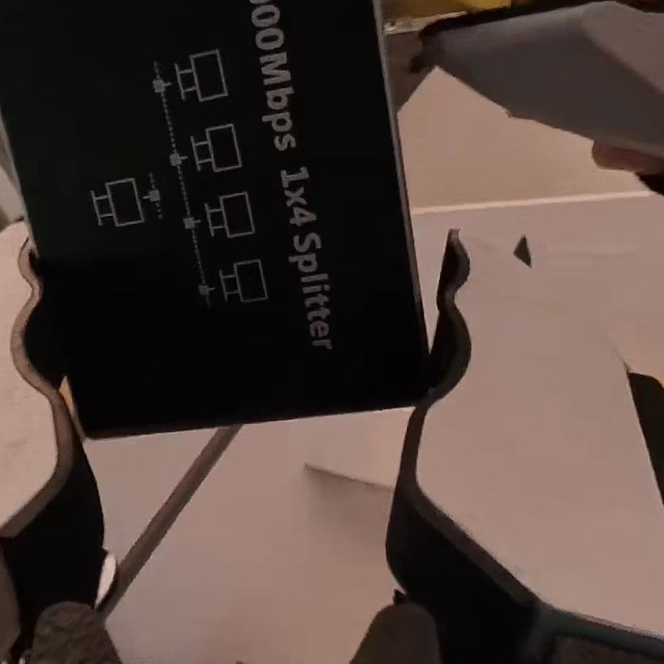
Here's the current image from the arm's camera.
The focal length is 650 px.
pixel [4, 124] depth value (centimetres) = 9.6
pixel [360, 522] vs pixel [639, 75] depth delta (centimetres) = 36.4
pixel [4, 124] to pixel [448, 414] straight line (centimetres) = 8.1
depth diff pixel [518, 53] - pixel [24, 501] (centimetres) = 2.8
